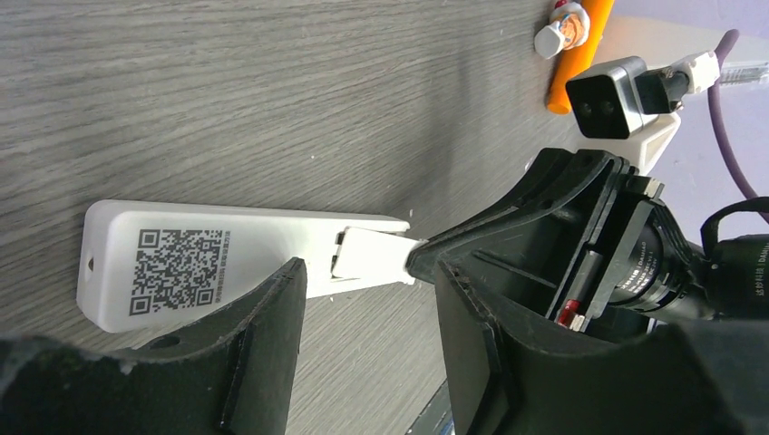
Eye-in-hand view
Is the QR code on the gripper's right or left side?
Should be left.

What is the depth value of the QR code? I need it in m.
The depth is 0.120 meters.

